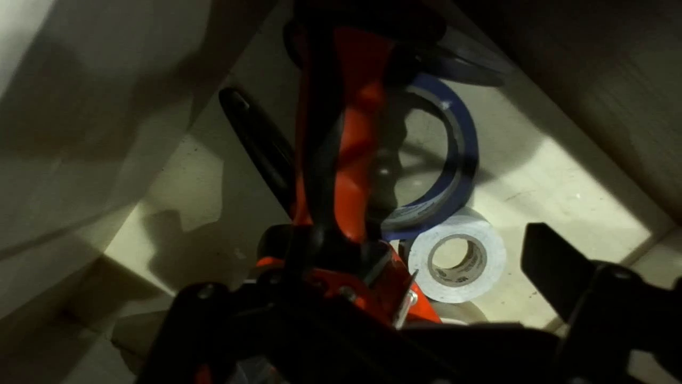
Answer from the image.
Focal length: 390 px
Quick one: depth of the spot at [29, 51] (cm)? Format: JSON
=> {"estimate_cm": 7.1}
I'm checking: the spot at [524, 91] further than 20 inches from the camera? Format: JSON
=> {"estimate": false}
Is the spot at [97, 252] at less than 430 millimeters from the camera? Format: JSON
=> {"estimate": true}
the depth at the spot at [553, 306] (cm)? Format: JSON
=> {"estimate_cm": 13.6}
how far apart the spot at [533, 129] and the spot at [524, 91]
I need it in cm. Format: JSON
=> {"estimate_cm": 2.4}
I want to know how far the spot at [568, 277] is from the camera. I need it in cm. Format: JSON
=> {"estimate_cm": 12.9}
